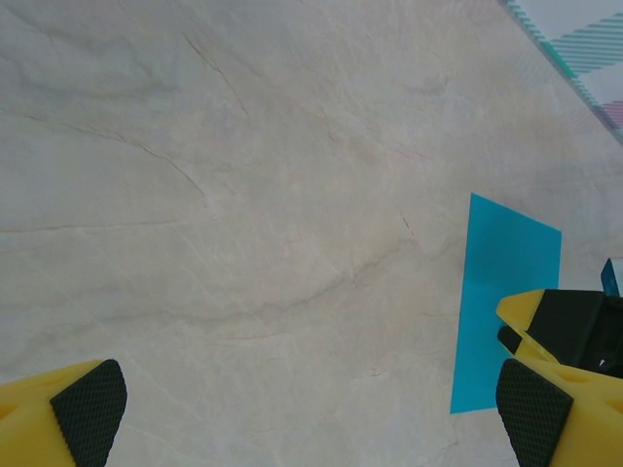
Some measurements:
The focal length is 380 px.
**The surface at (118, 121) to the surface at (315, 186), how far?
A) 6.7cm B) 37.1cm C) 21.0cm D) 11.8cm**
D

**The surface at (197, 57) to the surface at (132, 323), how far?
A) 14.0cm B) 1.4cm C) 3.0cm D) 6.5cm**
A

**The surface at (232, 179) to the surface at (159, 187), how far?
A) 18.8cm B) 40.6cm C) 8.7cm D) 4.0cm**
D

**Compare the surface at (159, 187) with the surface at (315, 186): which one is closer to the camera?
A) the surface at (159, 187) B) the surface at (315, 186)**
A

**Is the surface at (132, 323) farther from the camera than the surface at (598, 221)?
A) No B) Yes**
A

**From where this photo was taken, how far away is the surface at (197, 57)?
A) 20.2cm B) 38.4cm C) 73.2cm**
A

**the depth at the surface at (118, 121)?
A) 17.9cm B) 9.7cm**
A

**Is the surface at (232, 179) less than 40cm away from where the picture was taken?
A) No B) Yes**
B

